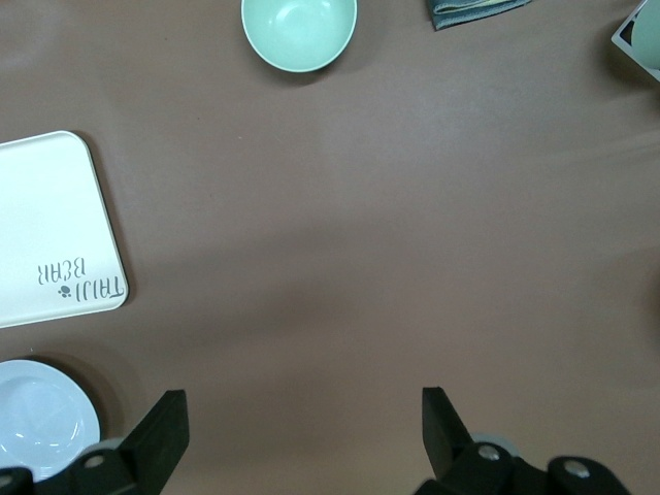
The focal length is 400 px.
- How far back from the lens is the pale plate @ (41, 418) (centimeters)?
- approximately 64.5 centimetres
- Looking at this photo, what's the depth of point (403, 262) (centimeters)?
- approximately 55.4 centimetres
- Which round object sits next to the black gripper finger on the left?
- A white dish
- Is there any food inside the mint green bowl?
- No, it's empty.
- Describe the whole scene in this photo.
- A brownish-grey surface is seen from above, with two black gripper fingers reaching in from the bottom edge. A white tray with dark lettering and a round white dish are on the left, and a mint green bowl and a folded bluish cloth are along the top. Part of a white container holding a mint green item shows in the top right corner, and the middle of the surface is clear.
